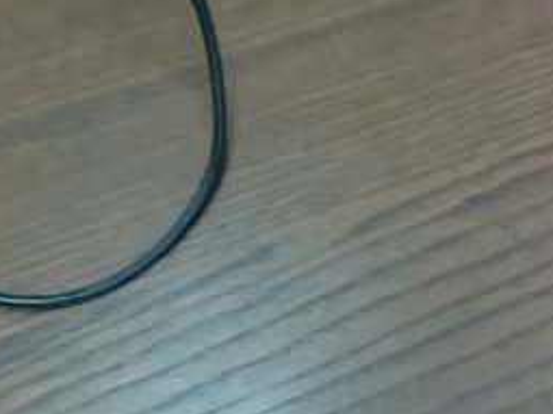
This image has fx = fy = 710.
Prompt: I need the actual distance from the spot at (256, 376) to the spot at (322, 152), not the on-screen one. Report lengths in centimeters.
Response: 9.5

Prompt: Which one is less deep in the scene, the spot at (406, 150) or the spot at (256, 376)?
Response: spot at (256, 376)

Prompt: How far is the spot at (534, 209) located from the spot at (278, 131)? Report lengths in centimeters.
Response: 10.2

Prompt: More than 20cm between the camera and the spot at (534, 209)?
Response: Yes

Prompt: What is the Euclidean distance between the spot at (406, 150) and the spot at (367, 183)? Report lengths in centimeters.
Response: 2.1

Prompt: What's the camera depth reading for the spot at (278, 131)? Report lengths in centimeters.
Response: 30.0

